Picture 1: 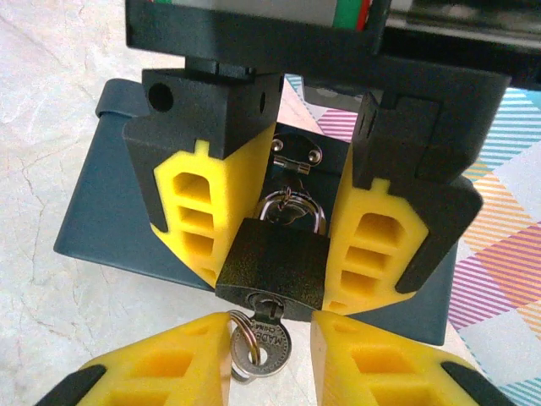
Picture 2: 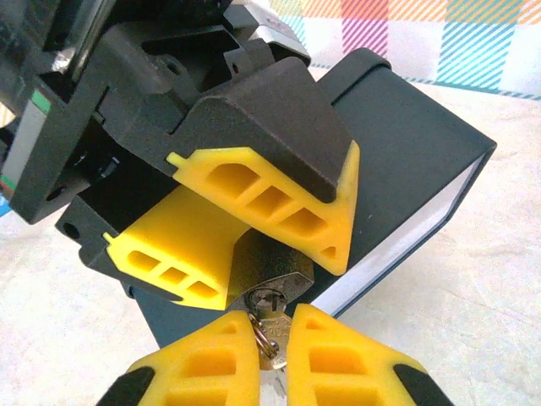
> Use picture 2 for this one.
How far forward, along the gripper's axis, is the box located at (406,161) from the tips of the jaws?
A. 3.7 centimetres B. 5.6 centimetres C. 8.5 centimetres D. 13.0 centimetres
B
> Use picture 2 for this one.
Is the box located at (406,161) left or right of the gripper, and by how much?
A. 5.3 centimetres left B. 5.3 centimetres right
B
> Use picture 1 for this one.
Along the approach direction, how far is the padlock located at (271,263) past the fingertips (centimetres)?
1.4 centimetres
